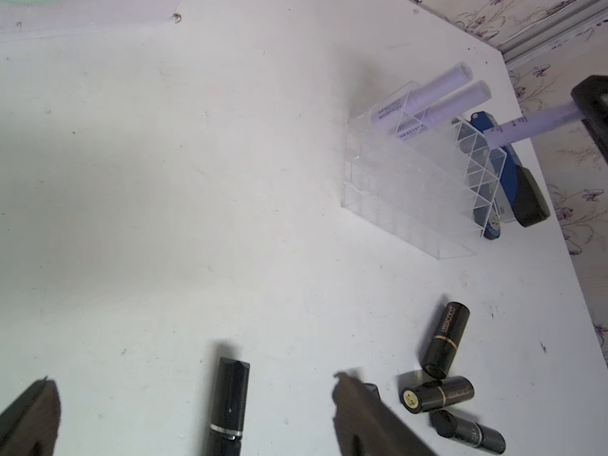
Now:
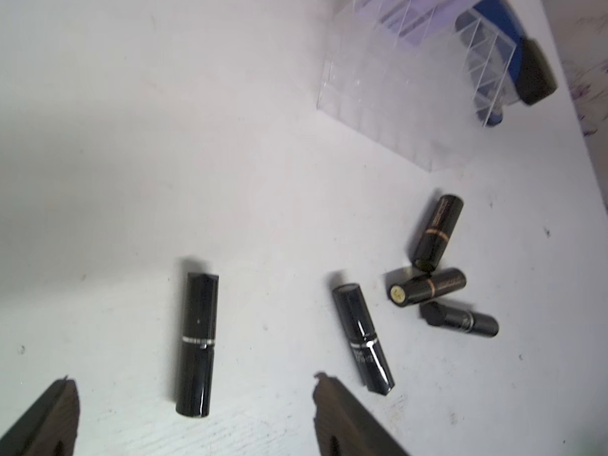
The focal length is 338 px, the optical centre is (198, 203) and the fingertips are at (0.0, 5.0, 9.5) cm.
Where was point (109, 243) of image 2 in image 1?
[149, 319]
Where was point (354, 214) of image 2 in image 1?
[370, 312]
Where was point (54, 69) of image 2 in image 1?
[120, 149]
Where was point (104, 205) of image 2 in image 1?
[149, 281]
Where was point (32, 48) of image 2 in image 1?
[105, 129]
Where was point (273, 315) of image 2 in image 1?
[294, 409]
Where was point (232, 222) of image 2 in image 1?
[261, 309]
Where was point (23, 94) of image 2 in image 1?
[91, 169]
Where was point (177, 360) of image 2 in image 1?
[202, 449]
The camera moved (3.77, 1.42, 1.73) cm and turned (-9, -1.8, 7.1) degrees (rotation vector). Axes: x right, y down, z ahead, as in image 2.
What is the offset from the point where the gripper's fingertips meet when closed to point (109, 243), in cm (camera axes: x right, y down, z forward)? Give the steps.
In image 1: (149, 319)
Lens distortion: small
Corrected for the turn = (149, 319) rotated by (9, 1.8, -7.1) degrees = (172, 266)
Shift in x = 172 - 109 = 63 px
Pixels from centre = 172 - 198 = -26 px
Depth = (focal length * move right - pixels from centre * move ahead) / shift = (338 * 3.77 - (-26) * 1.73) / 63 = (1274.26 - (-44.98)) / 63 = 1319.24 / 63 = 20.9 cm
Right of the camera ~ -5.6 cm
Down from the camera ~ 2.3 cm
From the fingertips = (right, down, depth) - fingertips = (-5.6, 2.3, 20.9) - (0.0, 5.0, 9.5) = (-5.6, -2.7, 11.4) cm
Would the fingertips close on that exact spot? no
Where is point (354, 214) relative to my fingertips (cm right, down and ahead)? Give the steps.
In image 1: (370, 312)
Lens distortion: small
Corrected for the turn = (370, 312) rotated by (9, 1.8, -7.1) degrees = (387, 235)
Shift in x = 387 - 354 = 33 px
Pixels from centre = 387 - 198 = 189 px
Depth = (focal length * move right - pixels from centre * move ahead) / shift = (338 * 3.77 - 189 * 1.73) / 33 = (1274.26 - 326.97) / 33 = 947.29 / 33 = 28.7 cm
Right of the camera = (x - centre x) * depth / focal length = (354 - 198) * 28.7 / 338 = 13.2 cm
Down from the camera = (y - centre y) * depth / focal length = (214 - 203) * 28.7 / 338 = 0.9 cm
From the fingertips = (right, down, depth) - fingertips = (13.2, 0.9, 28.7) - (0.0, 5.0, 9.5) = (13.2, -4.1, 19.2) cm
Would the fingertips close on that exact spot? no
